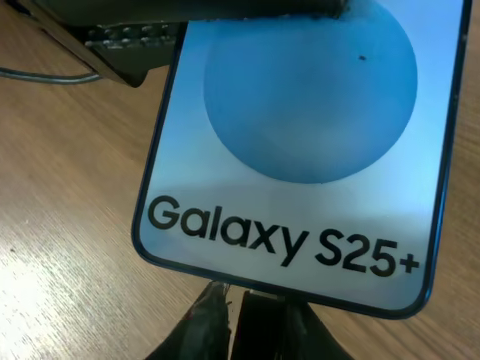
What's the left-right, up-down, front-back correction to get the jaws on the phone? 1.1 cm to the right, 4.4 cm up, 0.5 cm forward.
